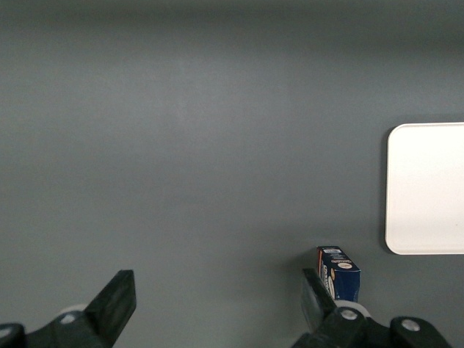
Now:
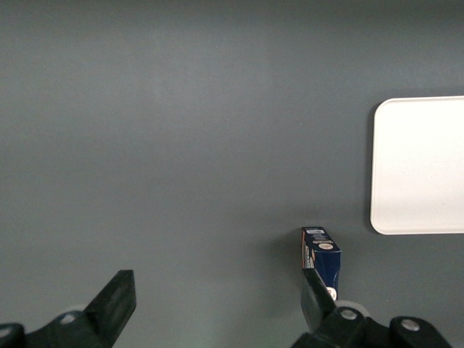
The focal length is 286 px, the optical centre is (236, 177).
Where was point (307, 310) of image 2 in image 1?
on the gripper
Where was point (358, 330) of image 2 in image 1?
on the gripper
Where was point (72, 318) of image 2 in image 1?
on the gripper
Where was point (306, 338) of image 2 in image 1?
on the gripper
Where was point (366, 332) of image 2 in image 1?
on the gripper
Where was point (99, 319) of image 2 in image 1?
on the gripper
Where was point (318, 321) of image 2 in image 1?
on the gripper
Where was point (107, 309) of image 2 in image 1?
on the gripper
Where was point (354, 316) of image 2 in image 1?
on the gripper
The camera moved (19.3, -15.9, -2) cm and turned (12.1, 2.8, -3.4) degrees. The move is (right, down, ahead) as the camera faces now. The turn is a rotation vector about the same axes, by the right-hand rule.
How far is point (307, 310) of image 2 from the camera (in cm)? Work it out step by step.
Match in image 1: it moves with the camera, so can't triangulate
Depth ≈ 13.1 cm
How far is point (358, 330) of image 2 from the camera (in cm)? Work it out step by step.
Match in image 1: it moves with the camera, so can't triangulate
Depth ≈ 9.4 cm
